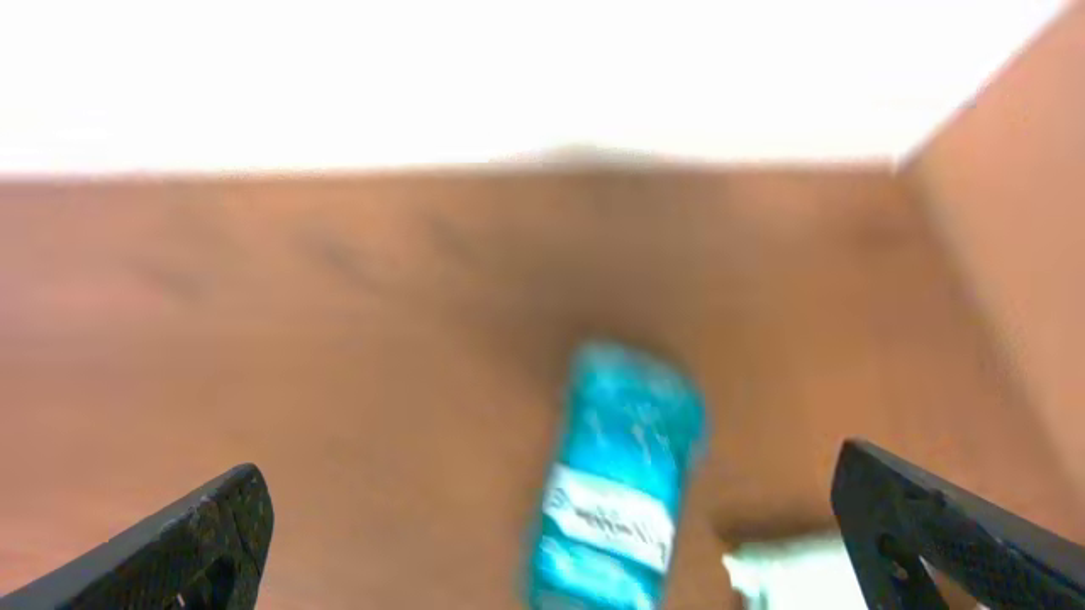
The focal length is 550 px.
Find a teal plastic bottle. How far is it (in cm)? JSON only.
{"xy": [619, 475], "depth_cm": 28.8}
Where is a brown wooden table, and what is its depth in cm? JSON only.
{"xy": [255, 305], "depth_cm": 32.6}
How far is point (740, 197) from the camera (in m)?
0.427
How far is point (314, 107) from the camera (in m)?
0.329
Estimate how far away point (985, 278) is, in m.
0.412
